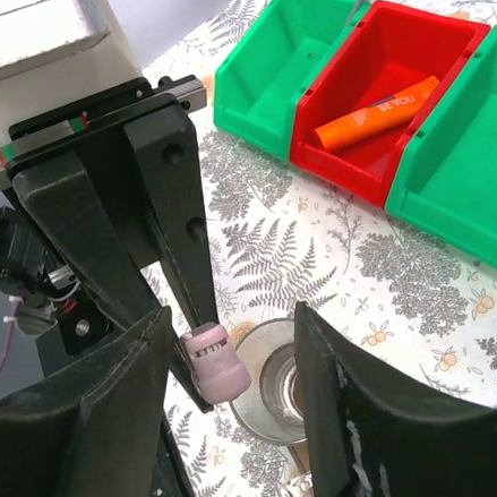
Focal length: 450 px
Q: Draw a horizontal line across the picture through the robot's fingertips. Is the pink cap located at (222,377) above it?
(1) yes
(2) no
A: 2
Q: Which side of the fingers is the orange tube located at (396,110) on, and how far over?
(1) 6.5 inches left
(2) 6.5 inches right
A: 2
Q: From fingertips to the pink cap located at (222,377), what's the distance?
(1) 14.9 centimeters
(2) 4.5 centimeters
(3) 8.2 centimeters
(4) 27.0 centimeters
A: 2
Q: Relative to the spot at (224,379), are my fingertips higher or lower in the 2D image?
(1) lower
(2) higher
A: 2
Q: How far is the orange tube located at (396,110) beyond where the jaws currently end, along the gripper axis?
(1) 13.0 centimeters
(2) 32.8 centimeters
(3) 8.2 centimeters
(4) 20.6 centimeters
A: 2
